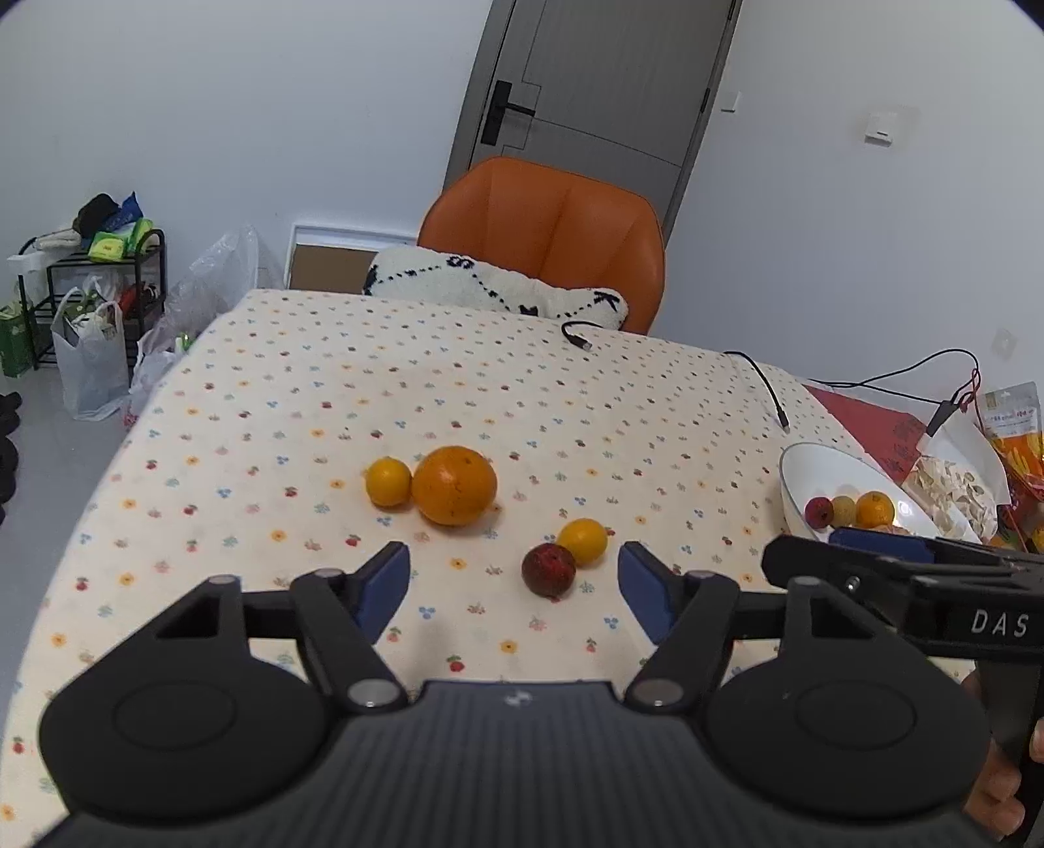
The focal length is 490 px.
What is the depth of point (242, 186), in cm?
130.9
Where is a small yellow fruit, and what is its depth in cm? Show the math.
Position in the image: (389, 482)
Opposite edges: (387, 456), (387, 510)
Span in pixels = 510 - 456 = 54 px
Actual span ~ 2.8 cm
Distance from the camera = focal length * actual span / span in pixels = 490 * 2.8 / 54 = 25.4 cm
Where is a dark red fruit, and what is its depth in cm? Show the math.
Position in the image: (549, 569)
Opposite edges: (536, 594), (561, 545)
Span in pixels = sqrt((561 - 536)**2 + (594 - 545)**2) = 55 px
Actual span ~ 2.6 cm
Distance from the camera = focal length * actual span / span in pixels = 490 * 2.6 / 55 = 23.2 cm
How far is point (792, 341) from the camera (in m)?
1.180
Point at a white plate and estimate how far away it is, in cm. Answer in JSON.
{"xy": [803, 477], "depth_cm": 34.9}
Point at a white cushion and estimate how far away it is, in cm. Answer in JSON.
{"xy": [496, 287], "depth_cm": 84.7}
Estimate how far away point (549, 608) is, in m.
0.223
